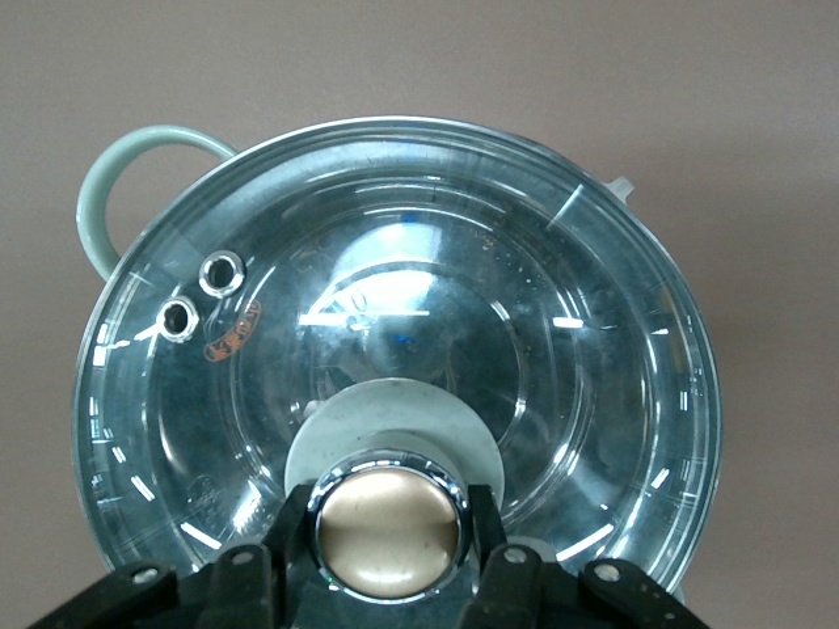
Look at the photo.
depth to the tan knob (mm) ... 131
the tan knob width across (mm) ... 38
